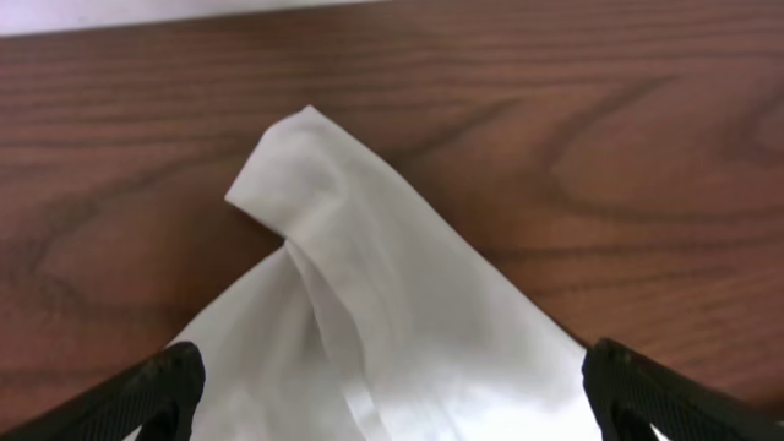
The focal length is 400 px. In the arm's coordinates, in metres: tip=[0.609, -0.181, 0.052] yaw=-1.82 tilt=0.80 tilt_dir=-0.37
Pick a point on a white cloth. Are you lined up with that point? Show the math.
White cloth: pixel (374, 341)
Going straight down, the gripper lands at: (373, 361)
Gap right in the picture ≈ -0.001 m
Gap up in the picture ≈ 0.007 m
Picture right, in the arm's axes = (cos(yaw), sin(yaw)) = (cos(-1.82), sin(-1.82)) = (-0.247, -0.969)
Picture up, in the arm's axes = (-sin(yaw), cos(yaw)) = (0.969, -0.247)
Move = gap right × picture right + gap up × picture up = -0.001 × (-0.247, -0.969) + 0.007 × (0.969, -0.247) = (0.007, -0.001) m
New position = tip + move = (0.609, -0.181) + (0.007, -0.001) = (0.616, -0.182) m
Distance to move = √(0.007² + (-0.001)²) = 0.007 m
Lined up (within 0.02 m)? 0.007 < 0.02, so yes
